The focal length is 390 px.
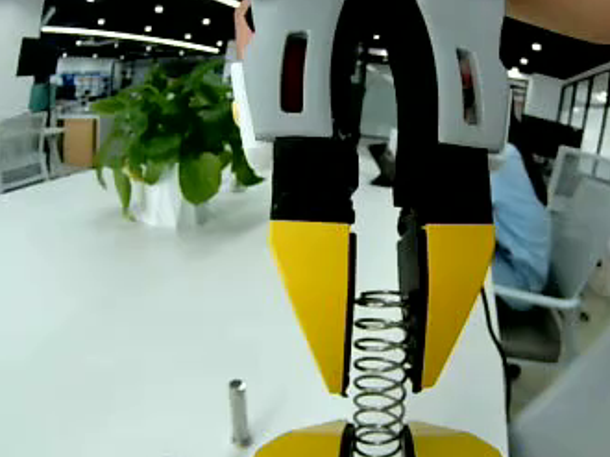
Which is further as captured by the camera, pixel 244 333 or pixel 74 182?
pixel 74 182

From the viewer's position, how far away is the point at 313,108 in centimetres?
9.7

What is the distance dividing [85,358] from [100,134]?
14.346 feet

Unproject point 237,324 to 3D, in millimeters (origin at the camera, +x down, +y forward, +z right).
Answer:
(104, 420, -76)

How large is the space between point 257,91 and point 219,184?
0.557 metres

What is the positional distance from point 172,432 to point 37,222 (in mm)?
623

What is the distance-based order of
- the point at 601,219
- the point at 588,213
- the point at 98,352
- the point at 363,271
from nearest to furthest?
the point at 98,352
the point at 363,271
the point at 601,219
the point at 588,213

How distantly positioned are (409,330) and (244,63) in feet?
0.274

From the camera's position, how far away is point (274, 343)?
0.393 meters

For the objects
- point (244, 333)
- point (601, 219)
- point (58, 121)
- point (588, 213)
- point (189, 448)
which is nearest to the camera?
point (189, 448)

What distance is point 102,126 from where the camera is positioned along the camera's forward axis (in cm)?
393.0

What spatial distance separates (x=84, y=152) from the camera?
397.3 cm

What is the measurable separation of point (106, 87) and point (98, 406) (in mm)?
6702

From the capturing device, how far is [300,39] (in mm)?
101

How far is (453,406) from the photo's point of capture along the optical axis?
0.308 metres

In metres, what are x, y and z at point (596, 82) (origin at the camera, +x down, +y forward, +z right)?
(-2.225, 4.179, 4.044)

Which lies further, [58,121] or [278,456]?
[58,121]

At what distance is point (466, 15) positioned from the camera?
0.329ft

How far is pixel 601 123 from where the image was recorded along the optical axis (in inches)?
156.70

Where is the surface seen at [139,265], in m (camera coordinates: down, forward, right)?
(0.050, 0.538, -0.245)

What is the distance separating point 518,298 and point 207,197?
31.63 inches

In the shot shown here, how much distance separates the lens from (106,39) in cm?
535.0
